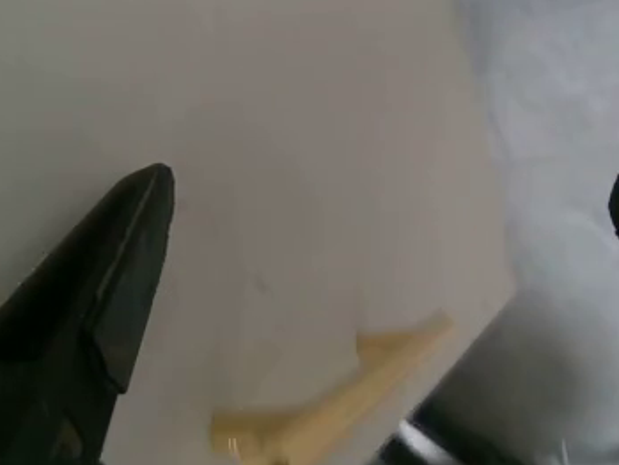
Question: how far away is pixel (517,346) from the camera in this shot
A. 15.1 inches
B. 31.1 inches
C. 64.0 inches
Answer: B. 31.1 inches

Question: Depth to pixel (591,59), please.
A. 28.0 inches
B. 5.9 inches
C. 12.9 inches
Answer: A. 28.0 inches

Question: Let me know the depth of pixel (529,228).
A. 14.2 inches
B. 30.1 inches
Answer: B. 30.1 inches

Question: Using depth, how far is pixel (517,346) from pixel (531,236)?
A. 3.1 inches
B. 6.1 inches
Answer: B. 6.1 inches

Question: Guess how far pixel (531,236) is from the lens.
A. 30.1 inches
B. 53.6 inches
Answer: A. 30.1 inches

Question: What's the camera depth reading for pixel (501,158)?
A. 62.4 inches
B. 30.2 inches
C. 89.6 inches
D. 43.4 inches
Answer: B. 30.2 inches

